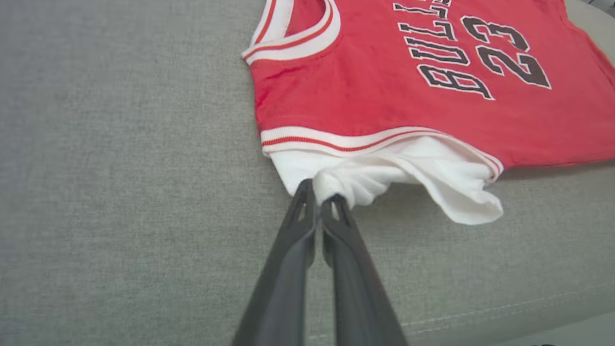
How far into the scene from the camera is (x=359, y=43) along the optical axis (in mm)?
231

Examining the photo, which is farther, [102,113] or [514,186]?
[514,186]

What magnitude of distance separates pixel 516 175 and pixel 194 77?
0.864ft

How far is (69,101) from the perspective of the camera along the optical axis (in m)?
0.165

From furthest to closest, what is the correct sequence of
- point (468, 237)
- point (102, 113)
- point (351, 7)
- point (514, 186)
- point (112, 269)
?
1. point (351, 7)
2. point (514, 186)
3. point (468, 237)
4. point (102, 113)
5. point (112, 269)

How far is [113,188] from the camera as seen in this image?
0.499 ft

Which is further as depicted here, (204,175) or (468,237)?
(468,237)

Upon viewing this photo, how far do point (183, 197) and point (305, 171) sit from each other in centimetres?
7.4

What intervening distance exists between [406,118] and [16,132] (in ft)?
0.838

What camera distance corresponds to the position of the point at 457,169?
150 mm

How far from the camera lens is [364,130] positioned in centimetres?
19.0

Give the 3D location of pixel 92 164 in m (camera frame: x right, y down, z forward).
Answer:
(-0.126, -0.005, 0.154)

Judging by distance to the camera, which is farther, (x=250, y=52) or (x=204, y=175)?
(x=250, y=52)

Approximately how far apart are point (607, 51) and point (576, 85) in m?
0.163

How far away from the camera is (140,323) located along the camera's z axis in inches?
5.25

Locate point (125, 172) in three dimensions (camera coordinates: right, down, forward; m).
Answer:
(-0.107, 0.000, 0.156)

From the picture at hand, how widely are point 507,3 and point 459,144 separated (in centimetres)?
31.1

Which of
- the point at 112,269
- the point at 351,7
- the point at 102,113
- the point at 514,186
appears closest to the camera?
the point at 112,269

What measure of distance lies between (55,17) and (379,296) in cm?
28.3

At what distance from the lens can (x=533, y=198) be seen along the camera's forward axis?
211 mm

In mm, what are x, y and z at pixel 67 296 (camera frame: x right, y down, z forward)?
(-121, 63, 131)

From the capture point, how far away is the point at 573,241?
0.683ft

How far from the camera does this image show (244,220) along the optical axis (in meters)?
0.161
